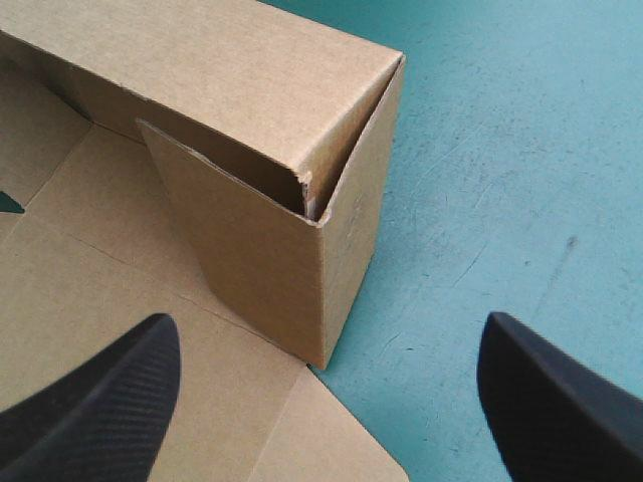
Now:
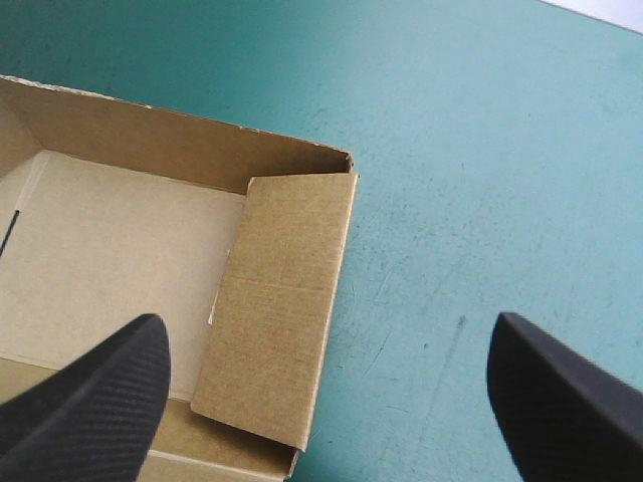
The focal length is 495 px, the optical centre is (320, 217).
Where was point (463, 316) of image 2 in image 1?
[574, 237]
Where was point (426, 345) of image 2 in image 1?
[527, 263]
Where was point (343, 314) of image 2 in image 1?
[433, 223]
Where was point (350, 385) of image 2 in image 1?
[436, 294]
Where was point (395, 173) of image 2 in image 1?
[503, 86]
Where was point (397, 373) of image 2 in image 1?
[491, 288]
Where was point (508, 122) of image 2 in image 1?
[639, 40]
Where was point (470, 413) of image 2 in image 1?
[576, 339]
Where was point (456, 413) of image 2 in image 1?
[559, 337]
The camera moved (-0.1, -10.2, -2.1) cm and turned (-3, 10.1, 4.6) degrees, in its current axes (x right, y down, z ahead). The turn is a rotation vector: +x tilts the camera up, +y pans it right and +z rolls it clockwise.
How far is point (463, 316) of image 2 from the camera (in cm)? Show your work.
In image 1: (574, 237)
Lens distortion: small
With the camera's turn undone = (574, 237) rotated by (3, -10.1, -4.6) degrees = (472, 195)
Parallax in y = 195 - 316 = -121 px
Pixels from centre = 195 - 217 = -22 px
Depth = (focal length * move down - pixels from centre * move ahead) / parallax = (495 * (-10.2) - (-22) * (-2.1)) / (-121) = (-5049 - 46.2) / (-121) = -5095.2 / (-121) = 42.1 cm
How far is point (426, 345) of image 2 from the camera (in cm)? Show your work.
In image 1: (527, 263)
Lens distortion: small
With the camera's turn undone = (527, 263) rotated by (3, -10.1, -4.6) degrees = (432, 223)
Parallax in y = 223 - 345 = -122 px
Pixels from centre = 223 - 217 = 6 px
Depth = (focal length * move down - pixels from centre * move ahead) / parallax = (495 * (-10.2) - 6 * (-2.1)) / (-122) = (-5049 - (-12.6)) / (-122) = -5036.4 / (-122) = 41.3 cm
